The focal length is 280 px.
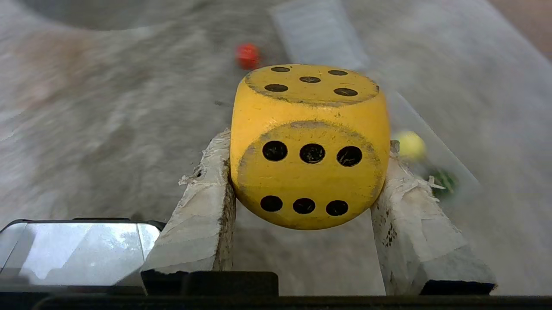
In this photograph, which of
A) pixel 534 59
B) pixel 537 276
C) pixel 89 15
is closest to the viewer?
pixel 537 276

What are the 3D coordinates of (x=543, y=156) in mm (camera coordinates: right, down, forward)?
(633, -2, 645)

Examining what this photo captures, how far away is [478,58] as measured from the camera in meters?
0.724

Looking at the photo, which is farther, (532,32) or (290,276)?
(532,32)

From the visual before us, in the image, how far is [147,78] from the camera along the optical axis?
2.543 feet

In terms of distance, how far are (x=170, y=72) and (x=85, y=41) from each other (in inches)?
12.03

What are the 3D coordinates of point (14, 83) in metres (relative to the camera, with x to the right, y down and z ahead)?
(-0.768, -0.216, 0.805)

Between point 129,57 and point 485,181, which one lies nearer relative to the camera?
point 485,181

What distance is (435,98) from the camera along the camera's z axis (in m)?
0.701

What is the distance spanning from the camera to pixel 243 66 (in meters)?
0.753

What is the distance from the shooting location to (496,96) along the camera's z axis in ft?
2.271

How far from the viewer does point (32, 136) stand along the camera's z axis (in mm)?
753

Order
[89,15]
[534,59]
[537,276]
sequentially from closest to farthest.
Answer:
[537,276] → [534,59] → [89,15]

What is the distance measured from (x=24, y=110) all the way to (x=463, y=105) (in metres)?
1.191

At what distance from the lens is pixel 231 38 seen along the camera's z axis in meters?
0.791

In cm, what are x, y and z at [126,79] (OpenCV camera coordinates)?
(-42.5, -21.9, 77.9)

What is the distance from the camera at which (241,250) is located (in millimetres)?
635

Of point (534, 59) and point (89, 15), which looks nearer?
point (534, 59)

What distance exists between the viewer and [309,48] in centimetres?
76.2

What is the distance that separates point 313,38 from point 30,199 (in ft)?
2.827

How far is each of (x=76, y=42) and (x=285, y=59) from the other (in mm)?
638

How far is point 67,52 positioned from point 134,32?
21.0 centimetres

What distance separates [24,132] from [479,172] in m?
1.186
